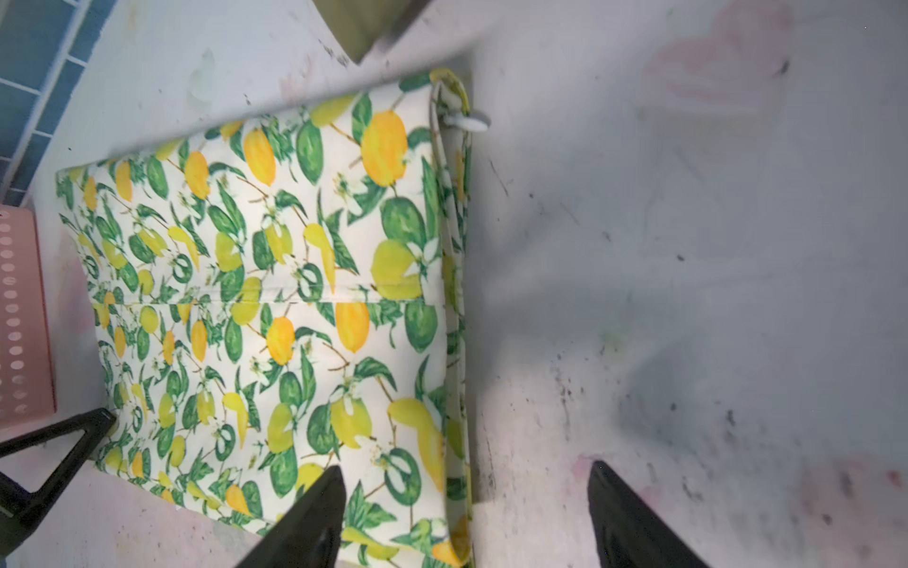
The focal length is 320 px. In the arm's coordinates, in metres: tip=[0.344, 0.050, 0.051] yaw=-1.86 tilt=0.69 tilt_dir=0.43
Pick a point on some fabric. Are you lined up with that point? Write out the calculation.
Fabric: at (269, 241)
Going straight down, the gripper lands at: (502, 435)
Gap right in the image ~ -0.115 m
Gap up in the image ~ 0.078 m
Image right, in the arm's axes = (cos(yaw), sin(yaw)) = (cos(-1.86), sin(-1.86)) = (-0.285, -0.958)
Image up, in the arm's axes = (-sin(yaw), cos(yaw)) = (0.958, -0.285)
Move = gap right * image right + gap up * image up = -0.115 * (-0.285, -0.958) + 0.078 * (0.958, -0.285) = (0.107, 0.088) m
Target = tip + move = (0.344, 0.050) + (0.107, 0.088) = (0.451, 0.138) m
Distance to move = sqrt(0.107**2 + 0.088**2) = 0.139 m
Lined up (within 0.02 m)? 0.139 >= 0.02, so no
